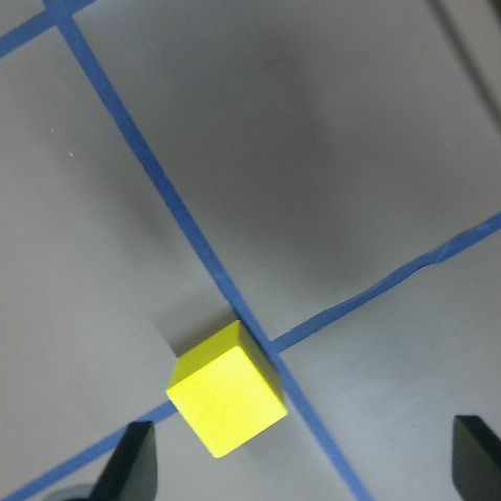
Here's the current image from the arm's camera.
What's the sideways correction so the jaws line up with the block at (228,388)? Roughly is fine.
left 3 cm
Is the block at (228,388) beyond where the jaws end up after a 8 cm advance along their pointing direction?
yes
